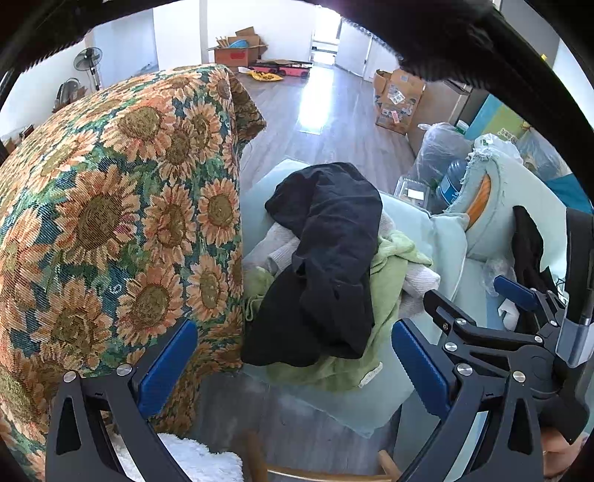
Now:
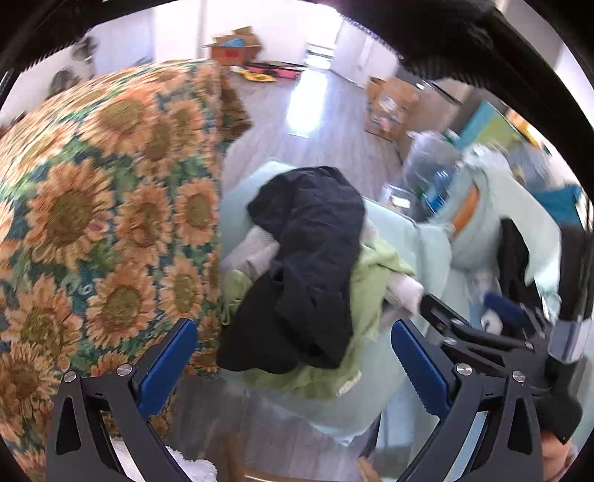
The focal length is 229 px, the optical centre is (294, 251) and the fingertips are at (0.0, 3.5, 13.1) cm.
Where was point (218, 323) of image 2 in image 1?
[242, 319]
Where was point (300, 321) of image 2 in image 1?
[323, 313]
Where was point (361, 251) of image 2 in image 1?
[380, 244]
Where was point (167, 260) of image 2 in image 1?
[193, 259]
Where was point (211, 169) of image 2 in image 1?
[230, 170]
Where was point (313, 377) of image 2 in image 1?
[336, 369]
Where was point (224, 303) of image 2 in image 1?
[247, 299]
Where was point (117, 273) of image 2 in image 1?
[145, 272]
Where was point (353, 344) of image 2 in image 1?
[375, 335]
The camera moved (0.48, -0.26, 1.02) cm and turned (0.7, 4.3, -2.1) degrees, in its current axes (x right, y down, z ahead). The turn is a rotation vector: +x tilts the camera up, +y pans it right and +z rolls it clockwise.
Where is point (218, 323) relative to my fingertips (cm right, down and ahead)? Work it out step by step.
Same point in image 1: (242, 319)
Lens distortion: small
Corrected for the turn = (242, 319) rotated by (-0.7, -4.3, 2.1) degrees = (221, 321)
Disparity in x = 221 - 218 = 3 px, too small to triangulate
Depth ≈ 33.3 cm
Right of the camera ≈ -12.0 cm
Down from the camera ≈ 11.5 cm
From the fingertips = (right, down, depth) - fingertips = (-12.0, 11.5, 33.3) - (0.0, 3.5, 13.1) = (-12.0, 8.0, 20.2) cm
If I closed now, would that point be between the fingertips? no
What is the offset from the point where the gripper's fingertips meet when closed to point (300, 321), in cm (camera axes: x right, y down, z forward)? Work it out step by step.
Same point in image 1: (323, 313)
Lens distortion: small
Corrected for the turn = (323, 313) rotated by (-0.7, -4.3, 2.1) degrees = (303, 316)
Disparity in y = 316 - 321 = -5 px, too small to triangulate
Depth ≈ 23.3 cm
Right of the camera ≈ 0.6 cm
Down from the camera ≈ 7.4 cm
From the fingertips = (right, down, depth) - fingertips = (0.6, 7.4, 23.3) - (0.0, 3.5, 13.1) = (0.6, 3.9, 10.2) cm
If I closed now, would that point be between the fingertips? no
